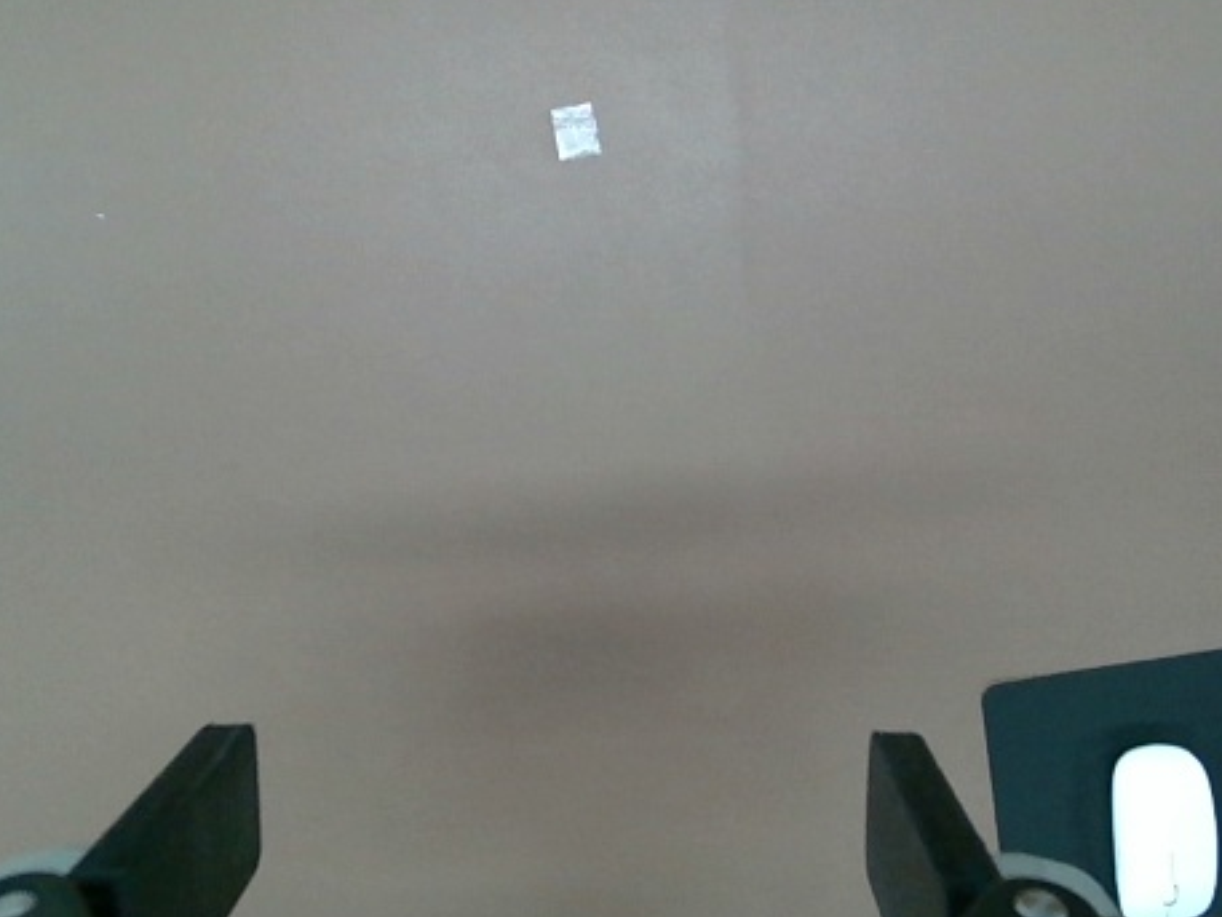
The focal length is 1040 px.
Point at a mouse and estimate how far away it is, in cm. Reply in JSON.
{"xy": [1161, 784], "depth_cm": 60.9}
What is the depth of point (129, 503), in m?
0.610
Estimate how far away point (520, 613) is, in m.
0.615
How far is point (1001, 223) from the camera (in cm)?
59.5
